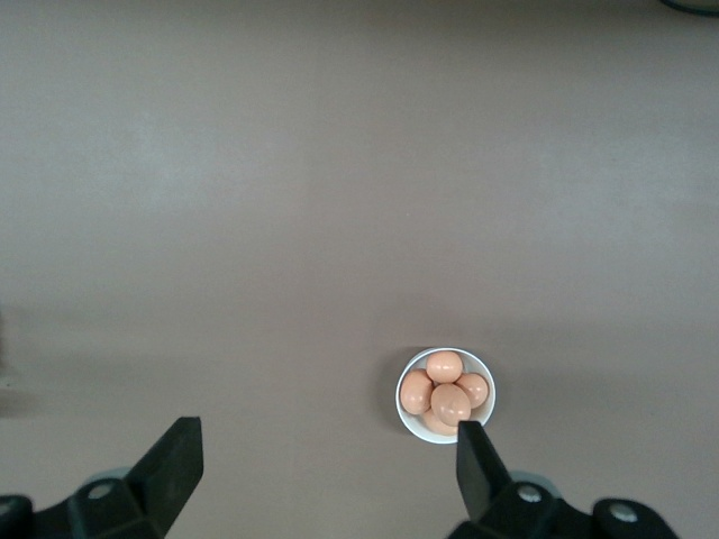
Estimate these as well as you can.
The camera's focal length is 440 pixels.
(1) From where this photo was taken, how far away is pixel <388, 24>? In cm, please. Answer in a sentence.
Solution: Seen from the camera, pixel <388, 24> lies at a depth of 51.1cm.
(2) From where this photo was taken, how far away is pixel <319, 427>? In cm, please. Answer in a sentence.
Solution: Seen from the camera, pixel <319, 427> lies at a depth of 56.2cm.
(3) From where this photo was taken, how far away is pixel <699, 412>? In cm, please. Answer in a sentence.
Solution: Seen from the camera, pixel <699, 412> lies at a depth of 57.0cm.
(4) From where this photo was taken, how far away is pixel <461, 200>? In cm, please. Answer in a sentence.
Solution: Seen from the camera, pixel <461, 200> lies at a depth of 53.5cm.
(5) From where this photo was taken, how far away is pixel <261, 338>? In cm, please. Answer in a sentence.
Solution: Seen from the camera, pixel <261, 338> lies at a depth of 54.8cm.
